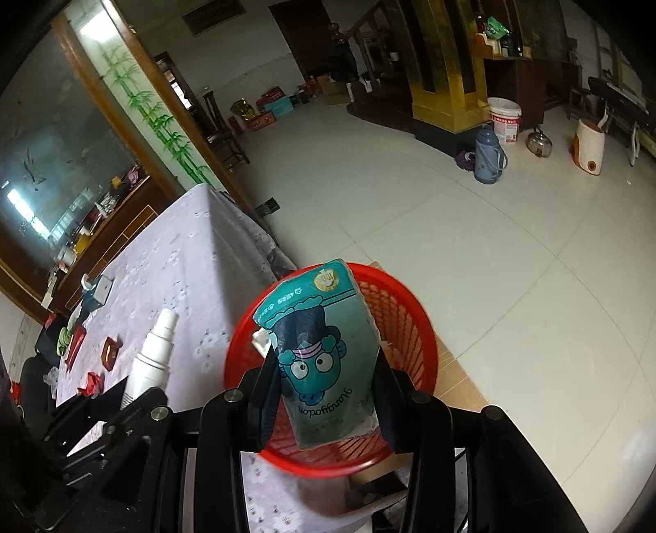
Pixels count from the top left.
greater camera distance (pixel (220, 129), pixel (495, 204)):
Pixel (220, 129)
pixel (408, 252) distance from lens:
47.5 inches
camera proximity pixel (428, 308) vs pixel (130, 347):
Pixel (130, 347)
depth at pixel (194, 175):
44.6 inches
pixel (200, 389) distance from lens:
10.4 inches
